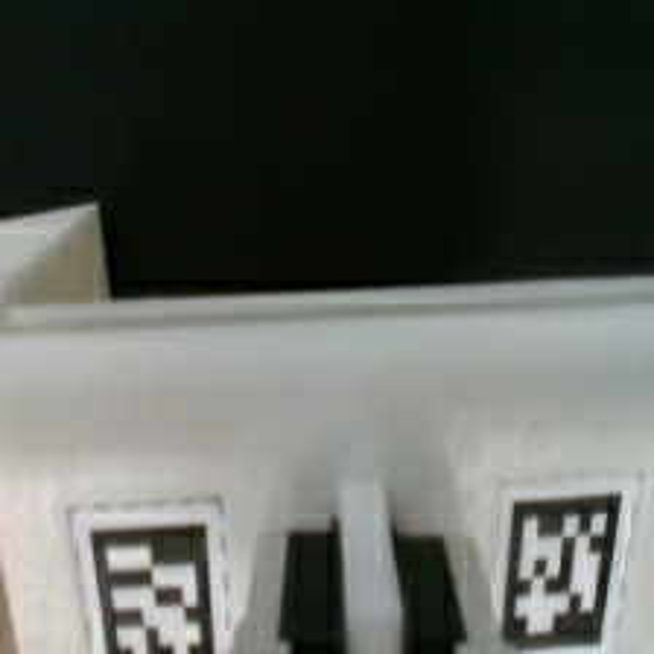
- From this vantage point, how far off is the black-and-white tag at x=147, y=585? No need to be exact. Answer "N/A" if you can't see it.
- About 0.12 m from the camera.
